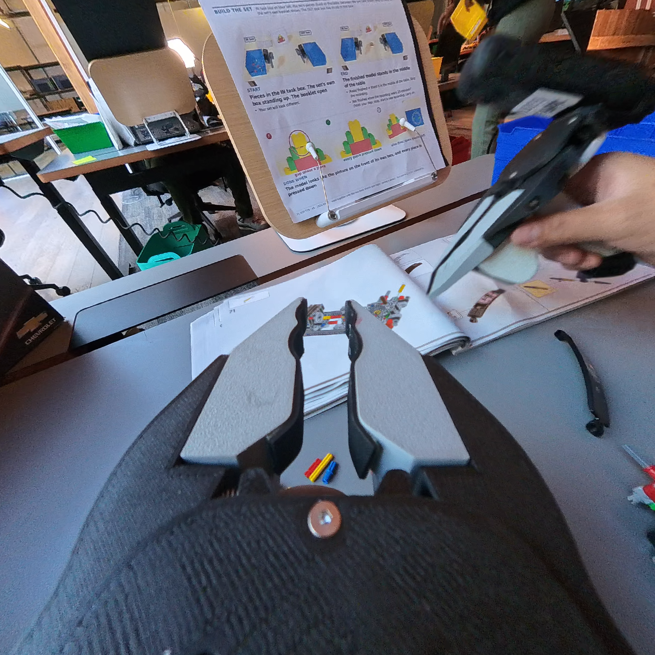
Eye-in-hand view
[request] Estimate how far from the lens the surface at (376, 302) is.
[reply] 30.5 centimeters
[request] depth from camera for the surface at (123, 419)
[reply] 26.3 centimeters
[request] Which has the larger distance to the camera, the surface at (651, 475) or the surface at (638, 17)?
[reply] the surface at (638, 17)
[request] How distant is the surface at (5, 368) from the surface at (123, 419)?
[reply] 20.3 centimeters
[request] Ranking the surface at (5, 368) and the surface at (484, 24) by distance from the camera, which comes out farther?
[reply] the surface at (484, 24)
